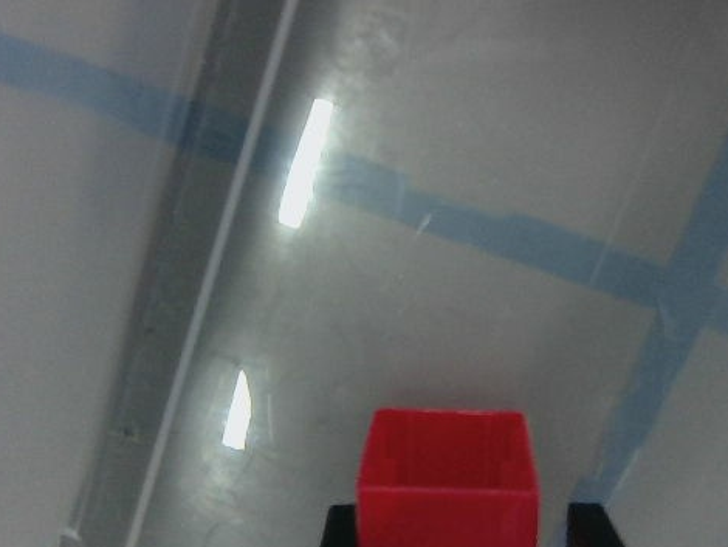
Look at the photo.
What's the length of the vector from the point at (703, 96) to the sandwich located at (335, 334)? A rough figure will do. This image doesn't seem to have a sandwich in it.
